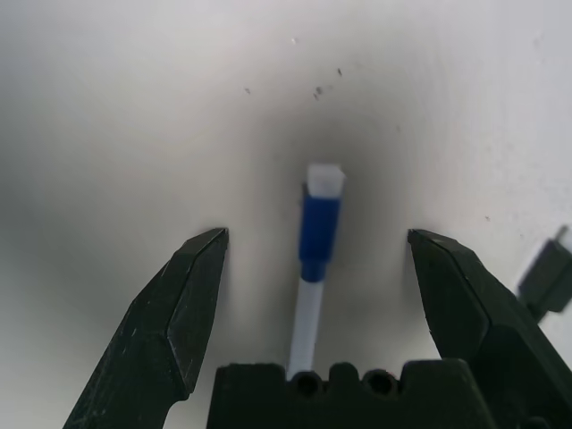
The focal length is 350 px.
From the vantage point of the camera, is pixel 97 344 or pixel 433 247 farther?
pixel 97 344

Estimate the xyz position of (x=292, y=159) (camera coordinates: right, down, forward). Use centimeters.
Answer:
(0.3, -1.6, 10.8)

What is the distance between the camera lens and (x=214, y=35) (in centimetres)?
9.3

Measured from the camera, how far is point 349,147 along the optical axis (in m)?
0.11

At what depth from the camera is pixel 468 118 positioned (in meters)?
0.10

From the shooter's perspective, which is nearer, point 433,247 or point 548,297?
point 433,247

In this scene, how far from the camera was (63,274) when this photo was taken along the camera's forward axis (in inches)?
5.00

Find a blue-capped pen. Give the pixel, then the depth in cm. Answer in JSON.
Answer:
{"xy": [316, 260], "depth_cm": 12.5}

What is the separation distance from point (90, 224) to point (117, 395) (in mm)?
72

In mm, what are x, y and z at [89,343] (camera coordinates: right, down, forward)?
(-79, 55, 142)

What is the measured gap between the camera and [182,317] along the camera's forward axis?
0.08 meters

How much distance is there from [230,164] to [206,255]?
28mm

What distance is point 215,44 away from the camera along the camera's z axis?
0.09 metres

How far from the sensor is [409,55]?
0.314ft

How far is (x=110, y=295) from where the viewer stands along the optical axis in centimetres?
13.1

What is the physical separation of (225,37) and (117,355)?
8.0 centimetres

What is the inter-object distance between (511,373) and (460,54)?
3.14 inches

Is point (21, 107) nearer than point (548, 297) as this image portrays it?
Yes
